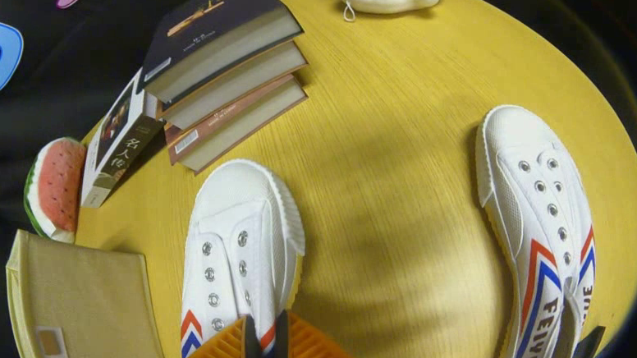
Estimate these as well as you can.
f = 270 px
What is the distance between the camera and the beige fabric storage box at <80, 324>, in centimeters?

approx. 14.4 centimeters

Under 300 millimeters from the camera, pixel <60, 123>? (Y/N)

N

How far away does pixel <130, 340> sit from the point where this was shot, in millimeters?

approx. 190 millimeters

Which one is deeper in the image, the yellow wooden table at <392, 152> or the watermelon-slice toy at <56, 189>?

the watermelon-slice toy

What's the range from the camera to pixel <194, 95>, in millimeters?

approx. 243 millimeters

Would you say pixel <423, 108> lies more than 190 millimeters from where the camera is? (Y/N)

Y

